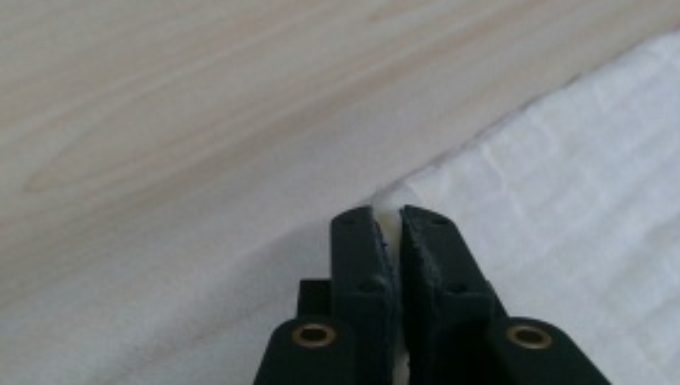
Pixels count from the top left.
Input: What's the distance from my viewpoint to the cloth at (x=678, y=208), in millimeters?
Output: about 133 mm
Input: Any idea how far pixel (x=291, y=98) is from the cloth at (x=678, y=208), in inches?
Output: about 4.0 in
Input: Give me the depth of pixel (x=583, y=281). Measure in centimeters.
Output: about 12.1 cm
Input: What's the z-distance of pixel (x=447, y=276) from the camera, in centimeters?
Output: about 8.0 cm
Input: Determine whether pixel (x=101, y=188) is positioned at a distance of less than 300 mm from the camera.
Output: yes
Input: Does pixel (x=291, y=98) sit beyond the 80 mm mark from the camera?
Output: yes
